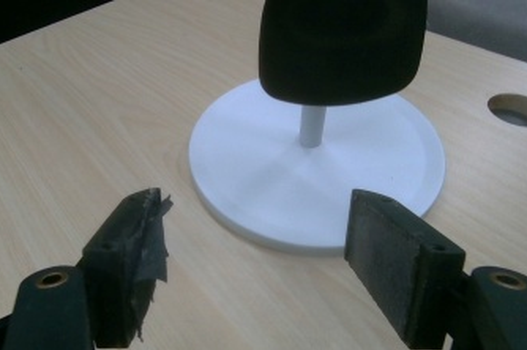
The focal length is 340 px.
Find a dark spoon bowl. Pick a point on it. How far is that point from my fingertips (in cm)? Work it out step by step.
Where the fingertips would meet: at (250, 209), depth ≈ 11.2 cm
Dark spoon bowl: at (343, 48), depth ≈ 16.3 cm
Ahead = object depth - fingertip depth = 16.3 - 11.2 = 5.1 cm
Right of the fingertips ≈ 4.8 cm
Down from the fingertips ≈ -7.4 cm
Distance = √(ahead² + right² + down²) = √(5.1² + 4.8² + (-7.4)²) = 10.2 cm
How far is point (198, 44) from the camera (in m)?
0.43
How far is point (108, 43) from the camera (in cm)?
45.6
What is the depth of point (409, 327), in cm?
7.4
